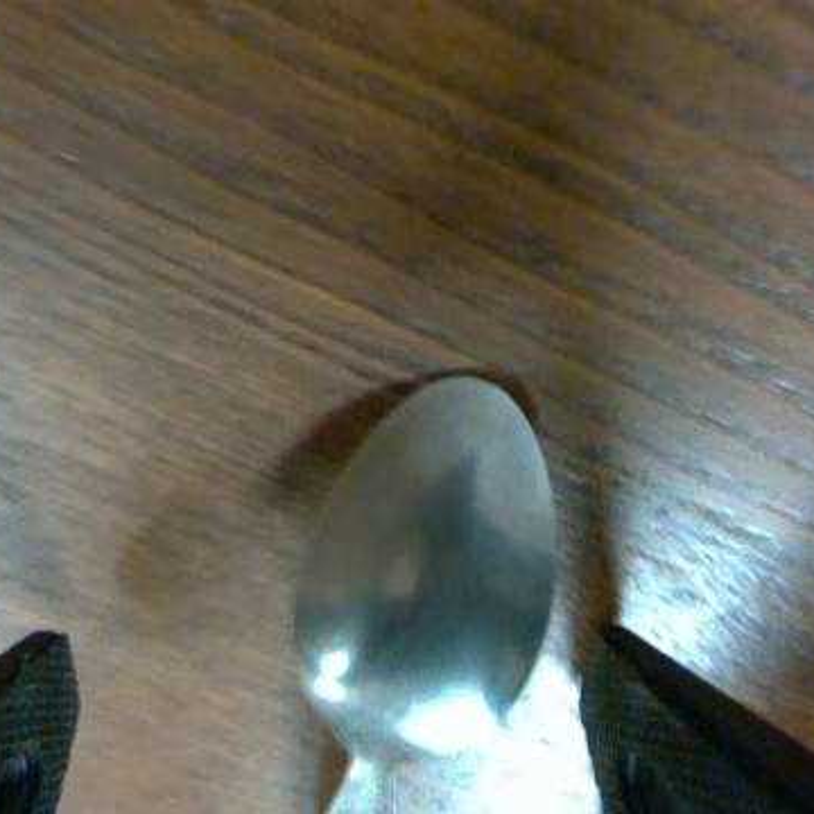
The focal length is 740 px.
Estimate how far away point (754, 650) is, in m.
0.094
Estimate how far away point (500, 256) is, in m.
0.076
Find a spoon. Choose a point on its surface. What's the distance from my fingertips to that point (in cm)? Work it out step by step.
Where the fingertips would meet: at (328, 668), depth ≈ 9.5 cm
Spoon: at (426, 586), depth ≈ 8.0 cm
Forward = object depth − fingertip depth = 8.0 − 9.5 = -1.5 cm
Right of the fingertips ≈ 1.1 cm
Down from the fingertips ≈ -1.4 cm
Distance = √(forward² + right² + down²) = √((-1.5)² + 1.1² + (-1.4)²) = 2.3 cm
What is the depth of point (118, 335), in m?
0.084
